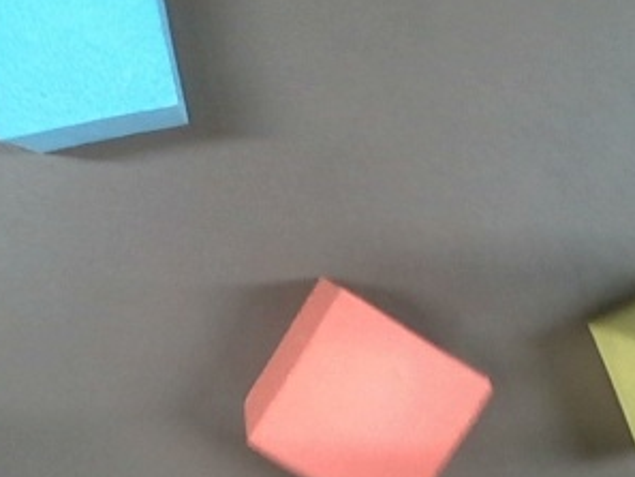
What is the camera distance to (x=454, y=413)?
0.283 metres

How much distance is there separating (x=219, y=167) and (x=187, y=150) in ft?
0.046

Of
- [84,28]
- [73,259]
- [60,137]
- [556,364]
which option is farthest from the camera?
[556,364]

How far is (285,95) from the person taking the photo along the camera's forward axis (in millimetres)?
329

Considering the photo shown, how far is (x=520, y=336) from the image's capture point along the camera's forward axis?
0.344 metres

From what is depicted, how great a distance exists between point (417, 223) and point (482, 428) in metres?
0.090

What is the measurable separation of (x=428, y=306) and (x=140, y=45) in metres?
0.154

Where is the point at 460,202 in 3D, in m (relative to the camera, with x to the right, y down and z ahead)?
(0.057, -0.014, 0.338)

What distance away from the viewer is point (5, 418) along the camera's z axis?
32.4 cm

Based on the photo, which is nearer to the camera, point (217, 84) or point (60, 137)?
point (60, 137)

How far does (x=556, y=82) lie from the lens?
1.113ft

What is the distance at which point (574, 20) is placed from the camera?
0.339 meters

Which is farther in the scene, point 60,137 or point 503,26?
point 503,26

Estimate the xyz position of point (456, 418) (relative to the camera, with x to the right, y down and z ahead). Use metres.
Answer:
(0.048, 0.062, 0.283)

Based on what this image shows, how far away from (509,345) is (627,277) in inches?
2.22

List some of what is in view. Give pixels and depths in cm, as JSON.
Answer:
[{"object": "orange block", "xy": [366, 405], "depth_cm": 28.0}]

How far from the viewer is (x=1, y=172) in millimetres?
320

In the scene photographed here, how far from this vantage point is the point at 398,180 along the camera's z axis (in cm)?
33.5
